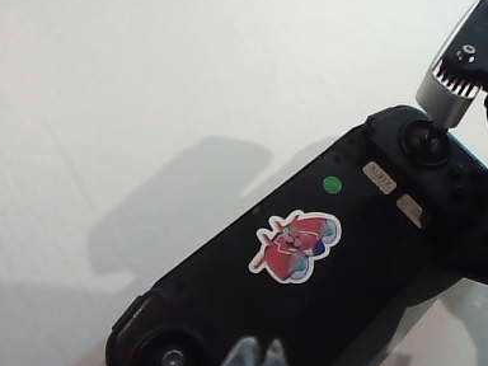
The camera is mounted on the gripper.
<question>I'm curious how wide the red-and-blue sticker is.
Options: 0.037 m | 0.022 m</question>
<answer>0.037 m</answer>
